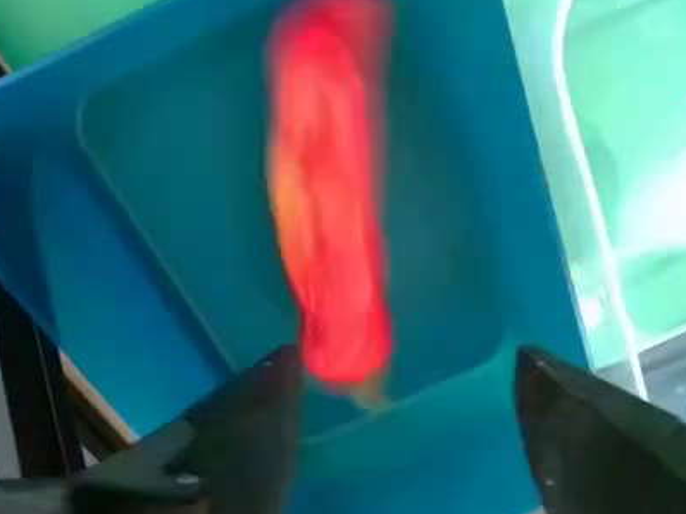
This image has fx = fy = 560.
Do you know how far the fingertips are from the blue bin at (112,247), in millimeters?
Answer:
approx 114mm
